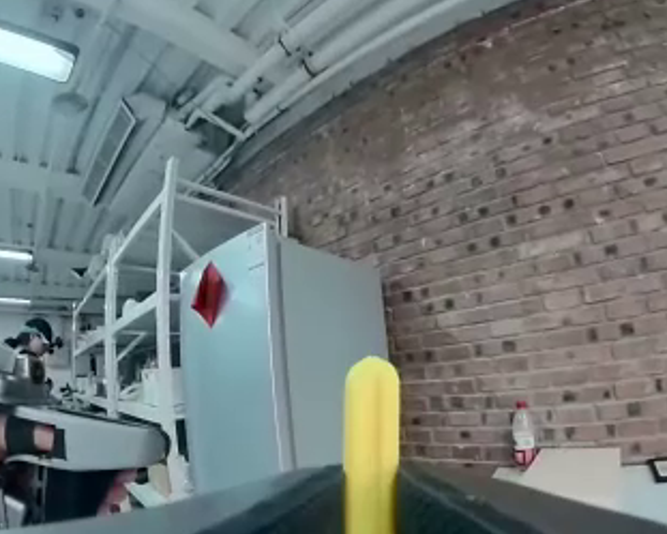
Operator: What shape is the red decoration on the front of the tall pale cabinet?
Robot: It is diamond-shaped.
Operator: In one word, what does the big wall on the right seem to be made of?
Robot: Brick
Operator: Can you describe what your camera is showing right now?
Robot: I see a workshop-like room with a tall pale cabinet beside white shelving, a wall behind it, pipes overhead, and a yellow-tipped part of the gripper in front of me.
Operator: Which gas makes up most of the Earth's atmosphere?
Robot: Nitrogen
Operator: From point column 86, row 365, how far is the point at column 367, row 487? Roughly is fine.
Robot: 444 cm
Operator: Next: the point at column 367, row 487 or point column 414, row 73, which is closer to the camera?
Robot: the point at column 367, row 487
